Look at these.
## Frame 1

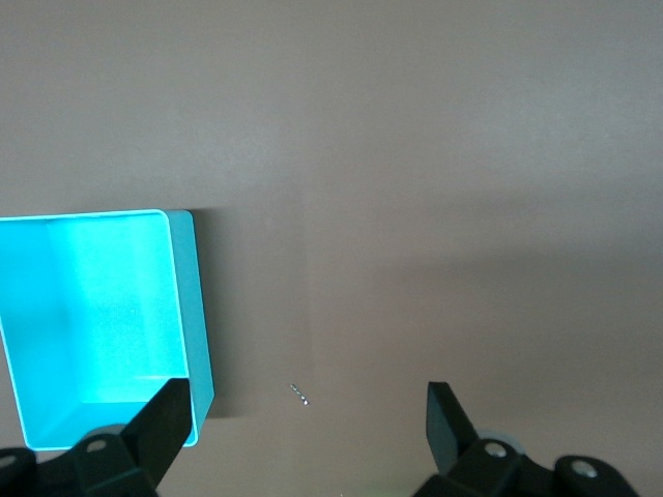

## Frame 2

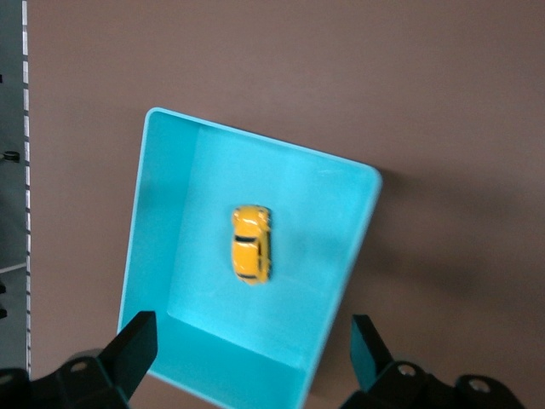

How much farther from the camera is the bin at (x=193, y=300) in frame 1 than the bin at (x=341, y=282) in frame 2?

0.238 m

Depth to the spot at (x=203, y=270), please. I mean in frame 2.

~0.482 m

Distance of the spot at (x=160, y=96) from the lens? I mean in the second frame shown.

~0.441 m

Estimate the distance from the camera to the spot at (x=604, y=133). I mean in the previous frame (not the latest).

~0.545 m

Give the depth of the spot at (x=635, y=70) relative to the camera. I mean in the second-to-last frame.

~0.529 m

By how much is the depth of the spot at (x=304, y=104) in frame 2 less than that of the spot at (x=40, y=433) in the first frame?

0.174 m

